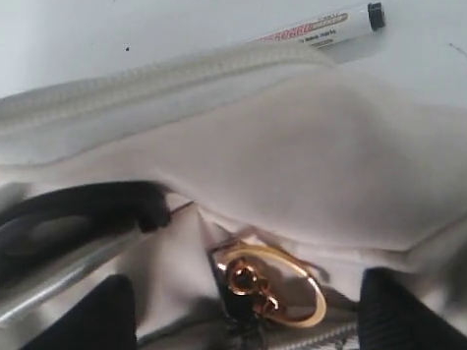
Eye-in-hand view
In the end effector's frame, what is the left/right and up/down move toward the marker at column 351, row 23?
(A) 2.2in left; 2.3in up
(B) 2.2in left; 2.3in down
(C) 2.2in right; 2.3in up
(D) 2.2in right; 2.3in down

C

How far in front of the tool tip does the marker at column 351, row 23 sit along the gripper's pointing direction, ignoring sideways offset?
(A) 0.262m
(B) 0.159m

B

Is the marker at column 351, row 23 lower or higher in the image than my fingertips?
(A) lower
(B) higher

B

